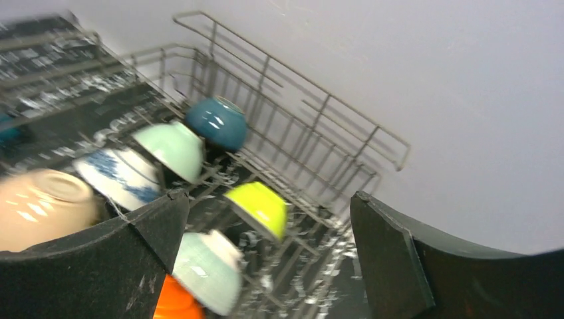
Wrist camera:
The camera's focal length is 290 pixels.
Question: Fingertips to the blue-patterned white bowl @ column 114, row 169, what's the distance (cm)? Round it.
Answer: 29 cm.

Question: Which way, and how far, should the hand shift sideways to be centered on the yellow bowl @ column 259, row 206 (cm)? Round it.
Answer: Left by 2 cm.

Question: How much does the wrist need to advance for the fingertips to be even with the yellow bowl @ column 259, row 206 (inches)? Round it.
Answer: 5 in.

